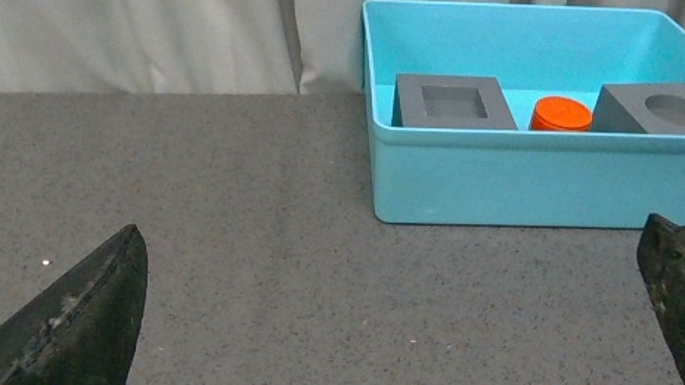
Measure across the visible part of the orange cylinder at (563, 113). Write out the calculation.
True size ≈ 5.2 cm
Edges: (533, 113), (591, 113)
Size in the image = 591 - 533 = 58 px
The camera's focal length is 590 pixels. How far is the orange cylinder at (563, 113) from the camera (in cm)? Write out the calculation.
Distance = focal length * true size / size in the image = 590 * 5.2 / 58 = 52.9 cm
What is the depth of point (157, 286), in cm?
42.3
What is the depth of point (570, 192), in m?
0.456
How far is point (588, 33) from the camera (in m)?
0.629
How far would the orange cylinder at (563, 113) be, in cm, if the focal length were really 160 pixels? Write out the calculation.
Distance = focal length * true size / size in the image = 160 * 5.2 / 58 = 14.3 cm
